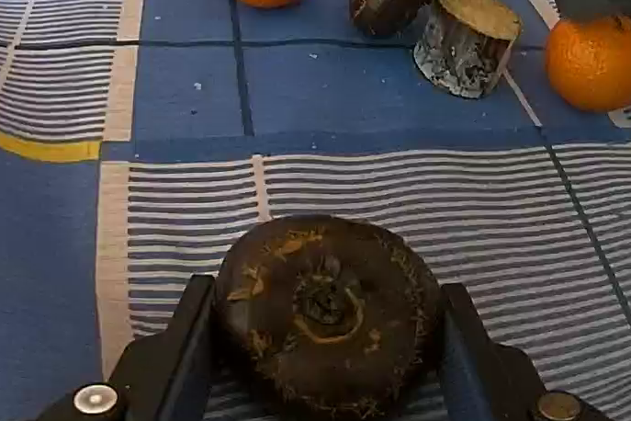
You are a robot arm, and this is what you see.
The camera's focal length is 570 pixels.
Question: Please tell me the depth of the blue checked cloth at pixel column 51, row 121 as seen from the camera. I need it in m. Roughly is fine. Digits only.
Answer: 0.15

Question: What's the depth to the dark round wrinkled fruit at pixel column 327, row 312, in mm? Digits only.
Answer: 101

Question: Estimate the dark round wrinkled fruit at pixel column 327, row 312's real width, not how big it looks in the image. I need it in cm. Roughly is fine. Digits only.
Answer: 4

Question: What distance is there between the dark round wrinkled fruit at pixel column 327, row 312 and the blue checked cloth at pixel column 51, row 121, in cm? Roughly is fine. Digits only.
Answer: 10

